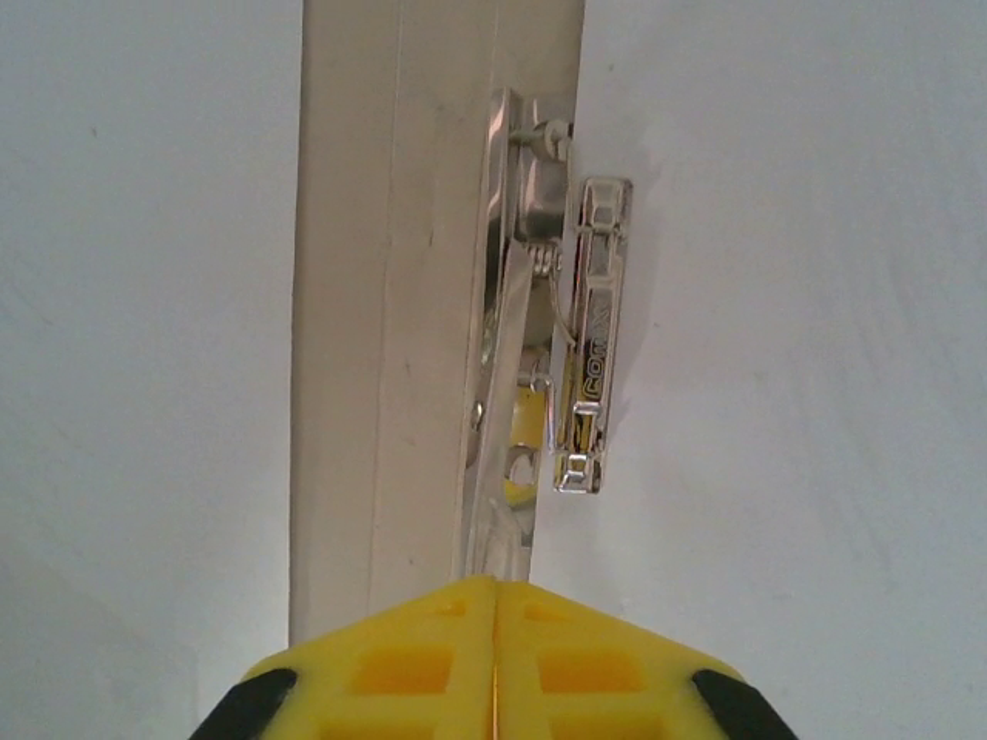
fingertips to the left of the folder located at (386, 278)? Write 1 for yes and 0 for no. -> 0
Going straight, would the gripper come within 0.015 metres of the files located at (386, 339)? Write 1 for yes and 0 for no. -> 0
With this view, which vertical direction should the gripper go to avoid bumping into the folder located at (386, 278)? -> down
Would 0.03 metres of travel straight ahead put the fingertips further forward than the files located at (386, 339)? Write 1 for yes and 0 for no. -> 0
